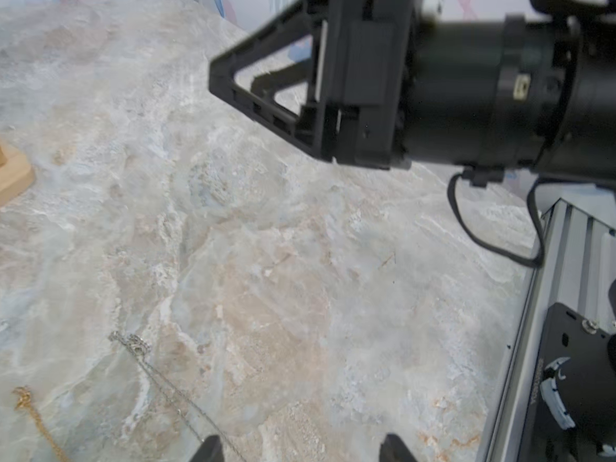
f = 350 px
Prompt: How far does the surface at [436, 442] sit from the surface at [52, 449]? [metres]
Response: The distance is about 0.241 m.

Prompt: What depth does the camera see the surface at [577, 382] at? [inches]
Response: 10.2 in or so.

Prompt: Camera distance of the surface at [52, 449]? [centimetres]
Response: Depth: 19.0 cm.

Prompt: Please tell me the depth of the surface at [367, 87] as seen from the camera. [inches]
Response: Around 5.4 in.

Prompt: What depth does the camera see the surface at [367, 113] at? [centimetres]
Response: That's 13.8 cm.

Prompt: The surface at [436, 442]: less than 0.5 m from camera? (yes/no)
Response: yes

